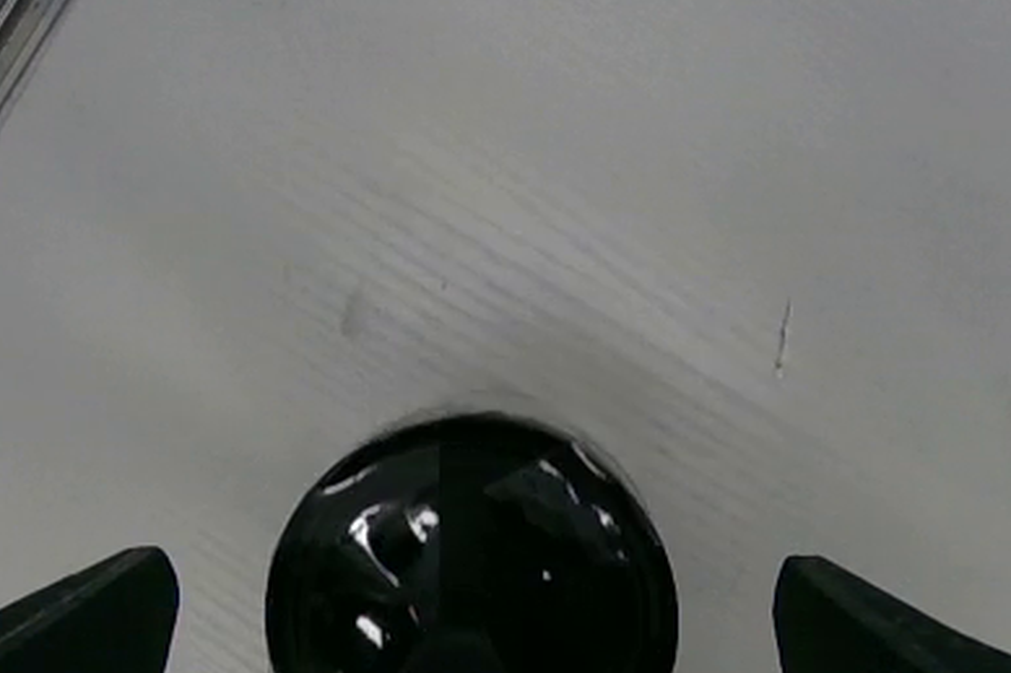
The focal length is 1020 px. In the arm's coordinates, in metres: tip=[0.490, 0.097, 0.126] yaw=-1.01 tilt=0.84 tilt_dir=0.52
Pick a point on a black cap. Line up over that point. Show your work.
Black cap: pixel (471, 617)
Going straight down, the gripper lands at: (474, 573)
Error right in the image: about 0.000 m
Error up in the image: about -0.004 m
Image right, in the arm's axes = (cos(yaw), sin(yaw)) = (cos(-1.01), sin(-1.01)) = (0.532, -0.847)
Image up, in the arm's axes = (-sin(yaw), cos(yaw)) = (0.847, 0.532)
Move = error right * image right + error up * image up = 0.000 * (0.532, -0.847) + (-0.004) * (0.847, 0.532) = (-0.003, -0.002) m
Goal = tip + move = (0.490, 0.097) + (-0.003, -0.002) = (0.487, 0.095) m
Length of the move = sqrt((-0.003)^2 + (-0.002)^2) = 0.004 m
Already lined up (within 0.02 m)? 0.004 < 0.02, so yes
